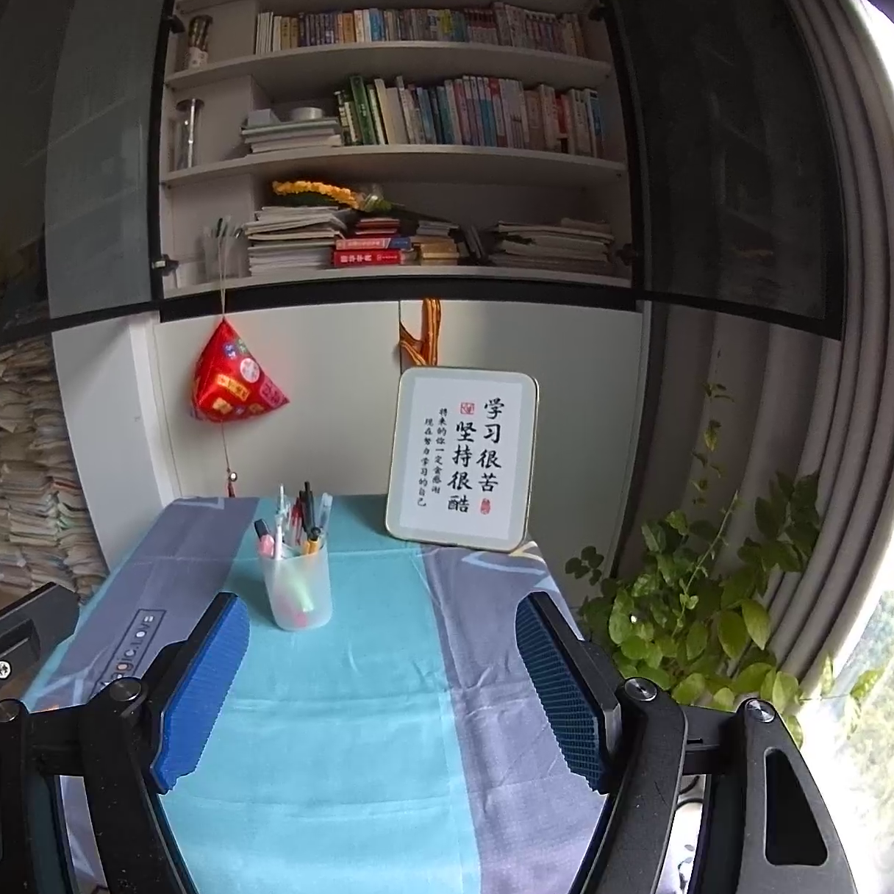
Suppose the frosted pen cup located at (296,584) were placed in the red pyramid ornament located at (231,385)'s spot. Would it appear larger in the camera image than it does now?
No.
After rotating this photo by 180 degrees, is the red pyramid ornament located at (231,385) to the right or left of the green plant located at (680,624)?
Right.
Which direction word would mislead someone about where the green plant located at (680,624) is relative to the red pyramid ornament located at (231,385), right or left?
Left.
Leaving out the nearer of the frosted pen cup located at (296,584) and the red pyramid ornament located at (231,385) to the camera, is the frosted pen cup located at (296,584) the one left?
No.
